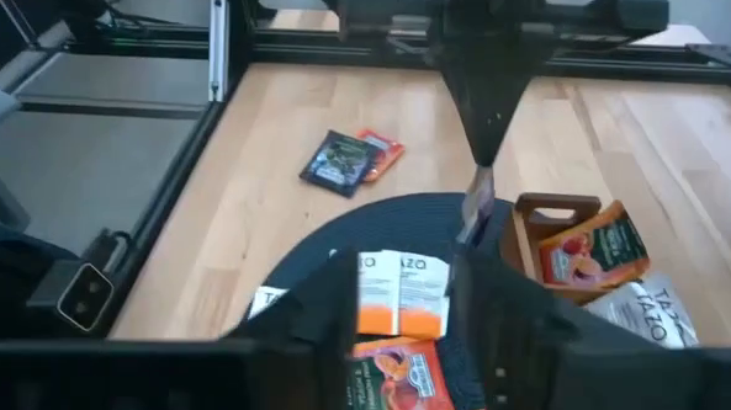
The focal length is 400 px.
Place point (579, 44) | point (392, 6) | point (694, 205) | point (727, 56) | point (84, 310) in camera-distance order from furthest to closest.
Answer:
1. point (727, 56)
2. point (694, 205)
3. point (84, 310)
4. point (579, 44)
5. point (392, 6)

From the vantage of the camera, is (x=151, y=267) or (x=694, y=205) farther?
(x=694, y=205)

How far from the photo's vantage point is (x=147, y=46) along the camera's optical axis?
60.4cm

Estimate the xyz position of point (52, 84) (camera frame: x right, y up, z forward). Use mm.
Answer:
(-1471, 568, 1856)

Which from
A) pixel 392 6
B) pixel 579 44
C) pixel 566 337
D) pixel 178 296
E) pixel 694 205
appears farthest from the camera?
pixel 694 205

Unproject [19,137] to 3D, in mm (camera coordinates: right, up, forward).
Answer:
(-1394, 273, 1592)

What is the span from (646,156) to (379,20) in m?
0.428

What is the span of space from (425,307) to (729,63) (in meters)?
0.607

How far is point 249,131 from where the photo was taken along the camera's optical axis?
1.652 feet

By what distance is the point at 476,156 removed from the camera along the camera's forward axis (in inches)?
9.64

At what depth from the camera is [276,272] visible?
14.38 inches

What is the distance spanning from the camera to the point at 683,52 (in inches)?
23.67

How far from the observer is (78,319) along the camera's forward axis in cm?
30.4

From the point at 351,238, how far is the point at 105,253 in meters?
0.217

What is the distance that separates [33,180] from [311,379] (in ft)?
5.960

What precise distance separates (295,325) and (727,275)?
0.465 m

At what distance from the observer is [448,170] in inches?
18.04

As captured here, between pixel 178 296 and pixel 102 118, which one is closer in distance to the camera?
pixel 178 296

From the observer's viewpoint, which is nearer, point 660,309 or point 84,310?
point 660,309

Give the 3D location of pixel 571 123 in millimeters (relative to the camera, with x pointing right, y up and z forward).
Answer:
(267, 106, 517)

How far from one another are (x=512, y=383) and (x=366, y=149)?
401 millimetres

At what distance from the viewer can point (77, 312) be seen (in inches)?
11.92

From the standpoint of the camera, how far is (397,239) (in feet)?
1.281
